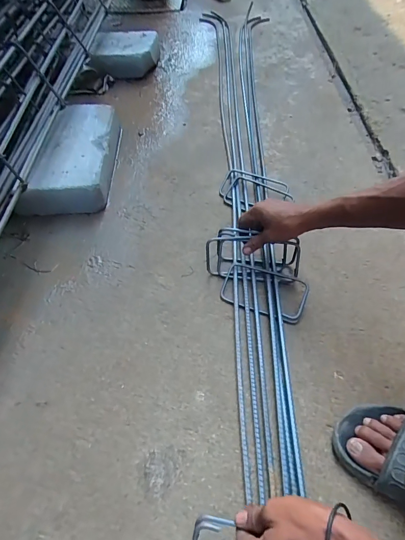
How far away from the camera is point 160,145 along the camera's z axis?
915 mm

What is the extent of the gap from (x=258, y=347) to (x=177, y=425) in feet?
0.556

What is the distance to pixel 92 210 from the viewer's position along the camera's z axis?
2.489 feet

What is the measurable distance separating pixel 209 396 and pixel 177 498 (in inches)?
5.22

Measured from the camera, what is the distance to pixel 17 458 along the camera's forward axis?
1.554ft

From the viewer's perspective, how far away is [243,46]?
4.091 ft

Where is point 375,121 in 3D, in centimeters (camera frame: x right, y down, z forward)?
(45.4, -39.0, 93.0)

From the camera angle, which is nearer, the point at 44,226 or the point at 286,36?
the point at 44,226

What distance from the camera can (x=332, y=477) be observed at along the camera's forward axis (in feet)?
1.472

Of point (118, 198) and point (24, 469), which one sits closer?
point (24, 469)

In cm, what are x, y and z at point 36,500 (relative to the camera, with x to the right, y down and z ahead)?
(-20.8, 29.0, 44.4)

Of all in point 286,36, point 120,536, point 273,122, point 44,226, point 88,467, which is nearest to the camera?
point 120,536

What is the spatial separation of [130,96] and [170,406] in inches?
36.00

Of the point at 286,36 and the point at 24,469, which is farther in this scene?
the point at 286,36

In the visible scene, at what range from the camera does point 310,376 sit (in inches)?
20.83

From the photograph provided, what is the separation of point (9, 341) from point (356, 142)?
88.7cm

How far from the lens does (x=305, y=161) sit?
2.768ft

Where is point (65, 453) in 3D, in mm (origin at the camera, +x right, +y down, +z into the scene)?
(-184, 247, 476)

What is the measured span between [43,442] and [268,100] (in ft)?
3.174

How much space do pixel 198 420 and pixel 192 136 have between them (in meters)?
0.711

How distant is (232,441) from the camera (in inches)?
18.88

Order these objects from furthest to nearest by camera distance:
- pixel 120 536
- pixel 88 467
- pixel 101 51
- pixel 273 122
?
pixel 101 51 > pixel 273 122 > pixel 88 467 > pixel 120 536

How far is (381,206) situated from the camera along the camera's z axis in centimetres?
46.0
